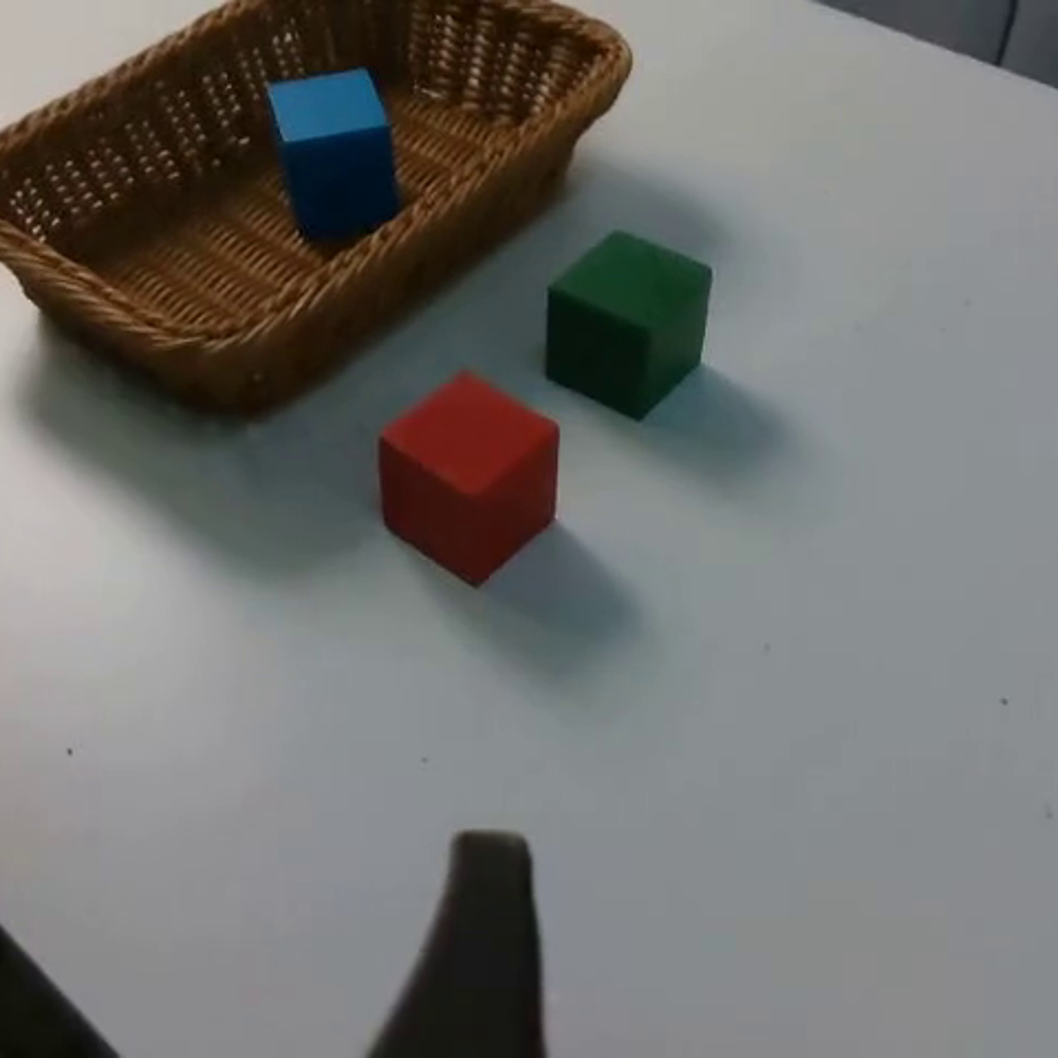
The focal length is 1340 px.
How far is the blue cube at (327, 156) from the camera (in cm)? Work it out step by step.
Physical span ≈ 5.1 cm
Edge pixels: (282, 166), (390, 144)
Span in pixels = sqrt((390 - 282)^2 + (166 - 144)^2) = 110 px
Distance = focal length * physical span / span in pixels = 1340 * 5.1 / 110 = 62.1 cm
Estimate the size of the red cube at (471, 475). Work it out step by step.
Physical span ≈ 7.5 cm
Edge pixels: (392, 423), (546, 525)
Span in pixels = sqrt((546 - 392)^2 + (525 - 423)^2) = 185 px
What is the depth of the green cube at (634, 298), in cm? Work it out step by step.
Physical span ≈ 6.8 cm
Edge pixels: (595, 397), (656, 246)
Span in pixels = sqrt((656 - 595)^2 + (397 - 246)^2) = 163 px
Distance = focal length * physical span / span in pixels = 1340 * 6.8 / 163 = 55.9 cm
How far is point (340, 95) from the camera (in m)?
0.637
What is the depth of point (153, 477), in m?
0.564
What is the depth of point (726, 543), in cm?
52.6
